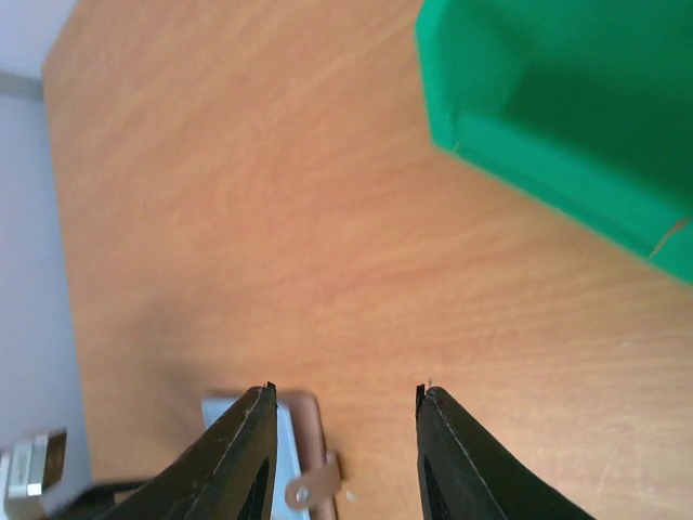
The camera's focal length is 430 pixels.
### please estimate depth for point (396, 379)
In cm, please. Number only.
26.5

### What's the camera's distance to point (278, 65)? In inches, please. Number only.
12.5

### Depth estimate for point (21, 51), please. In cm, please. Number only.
68.0

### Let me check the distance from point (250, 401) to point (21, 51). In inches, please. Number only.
33.8

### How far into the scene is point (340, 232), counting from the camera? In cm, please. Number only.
28.8

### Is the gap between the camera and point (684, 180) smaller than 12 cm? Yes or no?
No

